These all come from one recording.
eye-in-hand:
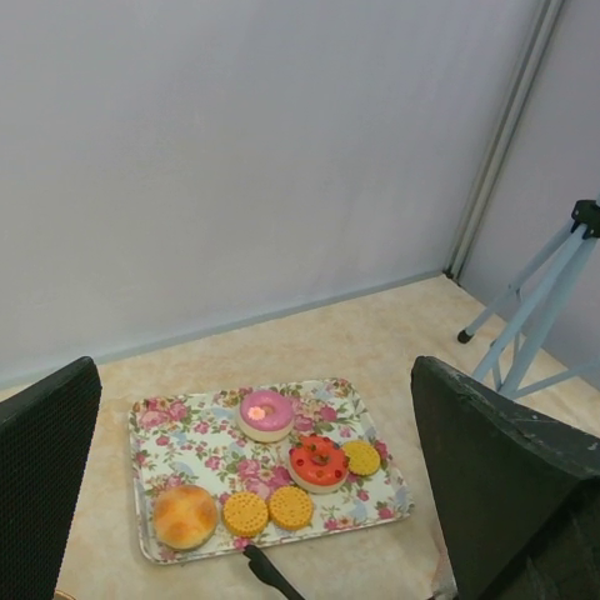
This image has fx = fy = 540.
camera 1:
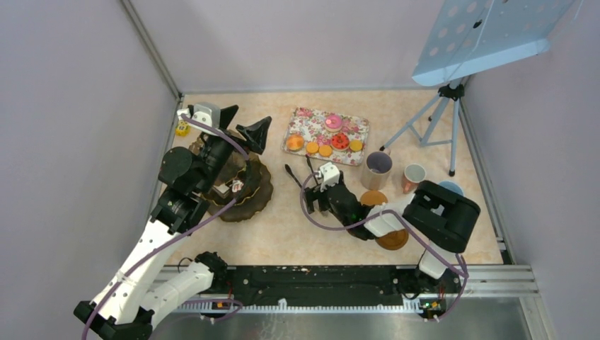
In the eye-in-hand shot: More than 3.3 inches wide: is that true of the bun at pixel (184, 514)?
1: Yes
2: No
2
